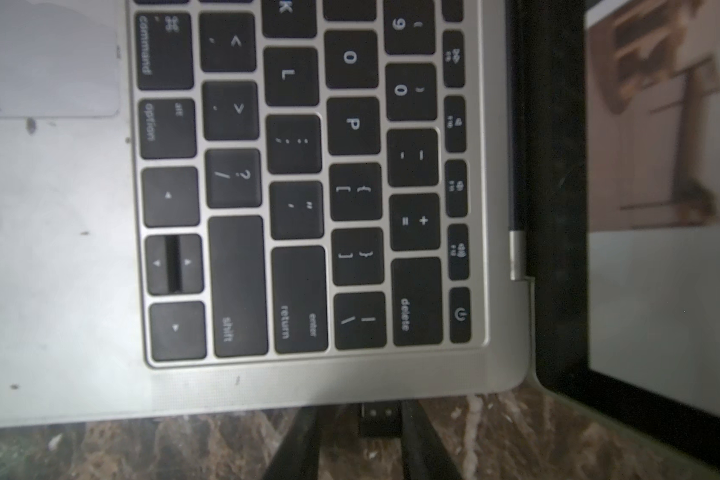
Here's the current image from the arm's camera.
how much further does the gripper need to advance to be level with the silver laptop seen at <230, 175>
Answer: Around 1.0in forward.
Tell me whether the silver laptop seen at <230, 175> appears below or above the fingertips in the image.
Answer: In the image, the silver laptop seen at <230, 175> is above the fingertips.
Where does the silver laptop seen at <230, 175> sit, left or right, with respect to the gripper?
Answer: The answer is left.
